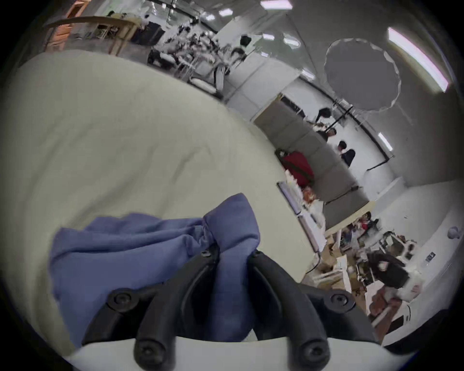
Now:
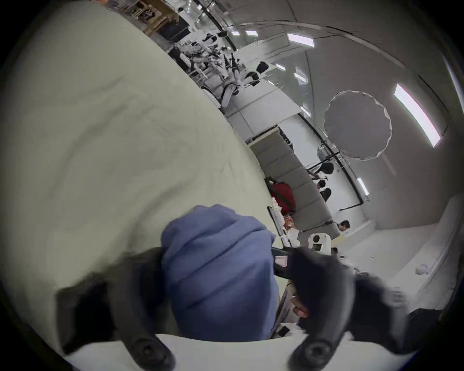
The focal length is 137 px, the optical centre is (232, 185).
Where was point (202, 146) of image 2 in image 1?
[162, 141]
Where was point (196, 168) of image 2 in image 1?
[144, 169]
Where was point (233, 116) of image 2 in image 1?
[234, 96]
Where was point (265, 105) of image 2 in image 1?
[262, 77]
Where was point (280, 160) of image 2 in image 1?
[288, 128]
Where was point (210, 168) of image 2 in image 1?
[170, 162]
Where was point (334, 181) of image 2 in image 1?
[355, 141]
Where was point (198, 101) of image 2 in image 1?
[170, 94]
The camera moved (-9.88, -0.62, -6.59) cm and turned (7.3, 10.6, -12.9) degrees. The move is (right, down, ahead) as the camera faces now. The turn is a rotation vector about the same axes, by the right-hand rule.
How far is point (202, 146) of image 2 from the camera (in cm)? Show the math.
Same point in image 1: (162, 141)
Lens distortion: too large to triangulate
Depth: about 29.6 cm
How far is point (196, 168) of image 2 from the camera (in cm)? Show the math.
Same point in image 1: (144, 169)
Lens distortion: too large to triangulate
Depth: about 22.6 cm
